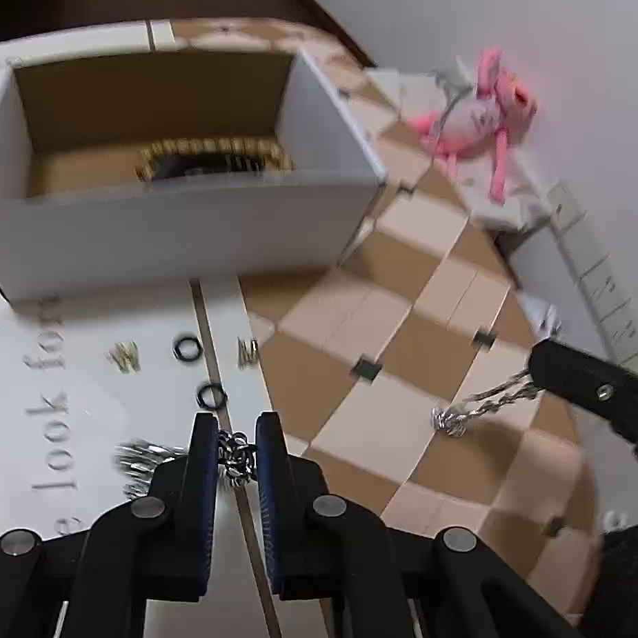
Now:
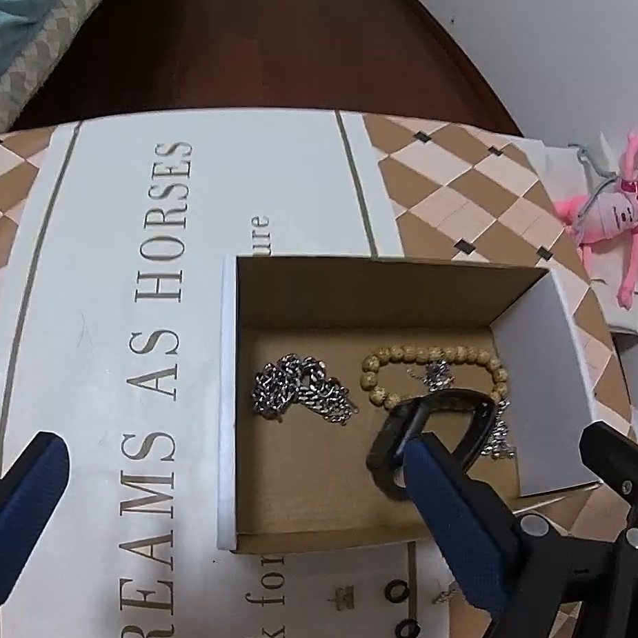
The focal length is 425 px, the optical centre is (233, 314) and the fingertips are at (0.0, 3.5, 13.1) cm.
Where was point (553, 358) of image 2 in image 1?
[321, 122]
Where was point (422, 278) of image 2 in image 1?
[189, 73]
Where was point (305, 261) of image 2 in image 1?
[67, 66]
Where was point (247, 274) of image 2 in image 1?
[27, 90]
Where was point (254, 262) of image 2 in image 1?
[29, 72]
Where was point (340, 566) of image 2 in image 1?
[122, 321]
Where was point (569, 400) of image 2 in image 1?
[342, 151]
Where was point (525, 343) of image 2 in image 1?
[298, 123]
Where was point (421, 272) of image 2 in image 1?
[184, 64]
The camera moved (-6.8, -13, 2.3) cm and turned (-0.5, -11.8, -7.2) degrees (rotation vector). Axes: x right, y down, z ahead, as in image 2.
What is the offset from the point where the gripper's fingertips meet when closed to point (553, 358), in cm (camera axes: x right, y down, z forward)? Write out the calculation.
Same point in image 1: (321, 122)
Lens distortion: too large to triangulate
Estimated depth ≈ 17.9 cm
Right of the camera ≈ 17.1 cm
Down from the camera ≈ 2.3 cm
Offset = (right, down, depth) - fingertips = (17.1, 2.3, 17.9) - (0.0, 3.5, 13.1) = (17.1, -1.2, 4.8) cm
If I closed now, would that point be between the fingertips? no
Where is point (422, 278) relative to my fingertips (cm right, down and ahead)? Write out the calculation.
Same point in image 1: (189, 73)
Lens distortion: too large to triangulate
Estimated depth ≈ 19.4 cm
Right of the camera ≈ 9.3 cm
Down from the camera ≈ -1.8 cm
Offset = (right, down, depth) - fingertips = (9.3, -1.8, 19.4) - (0.0, 3.5, 13.1) = (9.3, -5.3, 6.3) cm
If I closed now, would that point be between the fingertips? no
